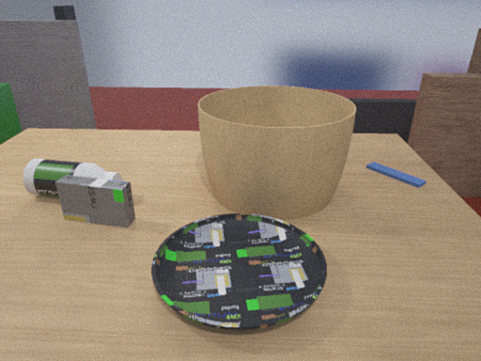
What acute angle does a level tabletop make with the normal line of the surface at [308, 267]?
around 67°

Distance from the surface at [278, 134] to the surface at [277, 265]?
around 13.7 cm

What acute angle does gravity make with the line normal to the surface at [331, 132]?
around 90°

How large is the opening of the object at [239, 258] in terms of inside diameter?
around 16.3 cm

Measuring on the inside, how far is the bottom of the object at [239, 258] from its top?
around 1.4 cm

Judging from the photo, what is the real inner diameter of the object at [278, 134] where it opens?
around 19.8 cm

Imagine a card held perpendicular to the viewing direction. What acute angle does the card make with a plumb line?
around 27°

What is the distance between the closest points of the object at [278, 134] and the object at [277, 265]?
around 1.4 cm

